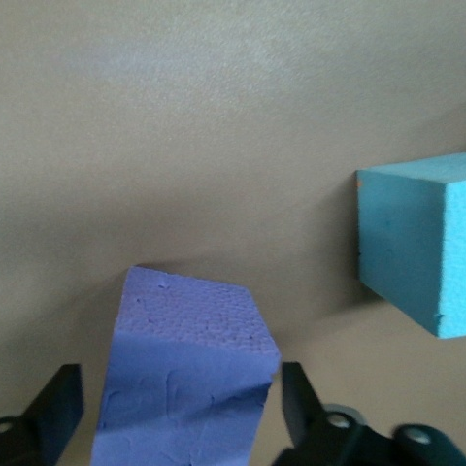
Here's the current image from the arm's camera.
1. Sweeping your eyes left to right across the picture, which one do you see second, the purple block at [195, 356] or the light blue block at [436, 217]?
The light blue block
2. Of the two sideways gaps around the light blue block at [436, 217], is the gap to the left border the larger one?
Yes
